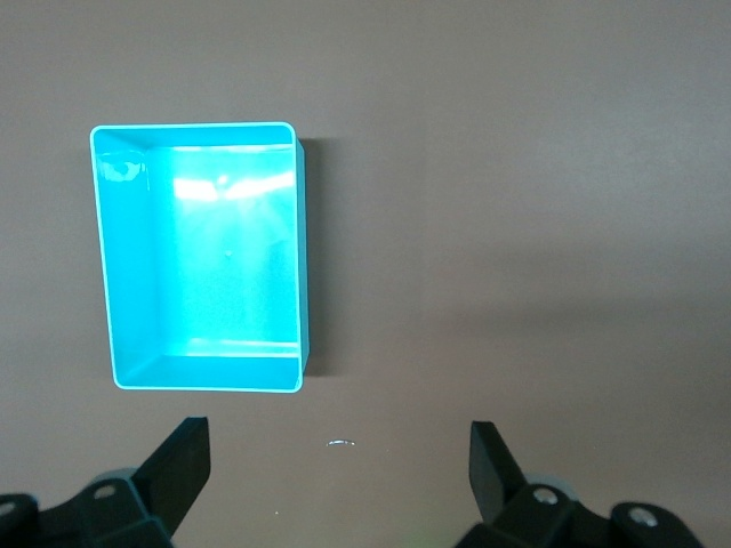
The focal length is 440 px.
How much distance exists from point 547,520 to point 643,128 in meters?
0.624

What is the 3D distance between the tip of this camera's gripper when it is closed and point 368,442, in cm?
52.5

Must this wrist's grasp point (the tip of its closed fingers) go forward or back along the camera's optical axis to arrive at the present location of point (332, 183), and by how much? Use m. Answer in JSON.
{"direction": "forward", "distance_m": 0.435}

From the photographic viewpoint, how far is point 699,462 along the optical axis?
640mm

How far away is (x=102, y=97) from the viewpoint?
593 millimetres

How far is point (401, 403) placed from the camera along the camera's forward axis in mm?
645

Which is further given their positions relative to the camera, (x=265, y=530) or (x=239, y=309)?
(x=265, y=530)

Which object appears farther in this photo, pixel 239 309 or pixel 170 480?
pixel 239 309

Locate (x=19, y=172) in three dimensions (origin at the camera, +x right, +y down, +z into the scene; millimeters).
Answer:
(-488, -148, 614)

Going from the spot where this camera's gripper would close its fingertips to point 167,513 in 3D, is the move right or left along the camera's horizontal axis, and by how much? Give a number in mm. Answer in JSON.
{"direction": "left", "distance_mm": 46}

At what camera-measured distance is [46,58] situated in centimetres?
58.8

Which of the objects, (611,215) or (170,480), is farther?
(611,215)

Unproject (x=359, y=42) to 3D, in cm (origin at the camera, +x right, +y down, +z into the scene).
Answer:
(-1.3, -30.6, 56.9)

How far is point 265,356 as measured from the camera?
0.644m

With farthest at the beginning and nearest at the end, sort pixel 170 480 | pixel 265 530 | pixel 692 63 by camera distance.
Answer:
pixel 265 530 > pixel 692 63 > pixel 170 480

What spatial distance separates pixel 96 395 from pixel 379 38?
653 millimetres

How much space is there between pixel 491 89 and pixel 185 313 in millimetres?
522

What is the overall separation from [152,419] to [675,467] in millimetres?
780

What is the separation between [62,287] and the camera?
638 millimetres

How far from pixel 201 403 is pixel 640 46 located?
2.529 feet

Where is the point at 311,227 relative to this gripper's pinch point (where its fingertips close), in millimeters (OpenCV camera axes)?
(-69, -133, 445)

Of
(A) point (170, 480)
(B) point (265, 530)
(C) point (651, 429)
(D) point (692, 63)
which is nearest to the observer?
(A) point (170, 480)

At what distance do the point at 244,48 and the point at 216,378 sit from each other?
1.420ft

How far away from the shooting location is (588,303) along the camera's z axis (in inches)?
24.04

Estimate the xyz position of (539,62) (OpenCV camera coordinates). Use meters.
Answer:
(0.219, -0.279, 0.564)

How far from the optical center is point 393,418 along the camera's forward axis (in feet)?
2.130

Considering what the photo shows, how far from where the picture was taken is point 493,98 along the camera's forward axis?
22.58 inches
